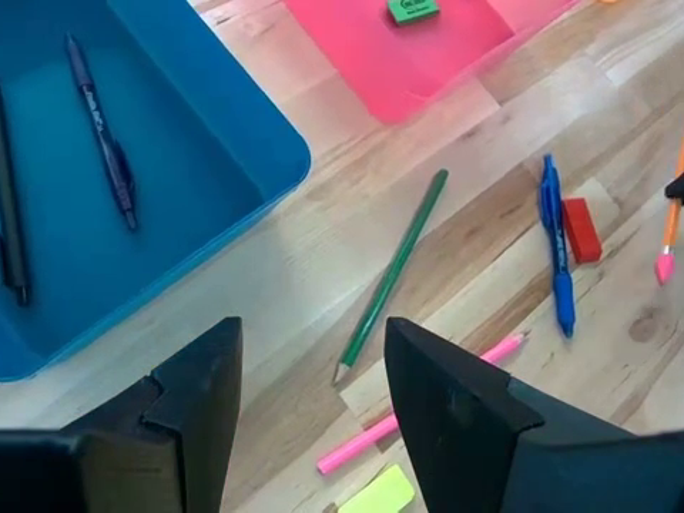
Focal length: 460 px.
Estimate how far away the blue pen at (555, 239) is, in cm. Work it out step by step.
Real size ≈ 14.1 cm
Endpoints: (545, 157), (567, 337)
Size in pixels = √((567 − 545)² + (337 − 157)²) = 181 px
Depth = focal length × real size ÷ size in pixels = 460 × 14.1 ÷ 181 = 35.8 cm
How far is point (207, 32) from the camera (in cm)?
25.2
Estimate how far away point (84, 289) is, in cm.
26.5
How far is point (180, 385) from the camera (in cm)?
7.1
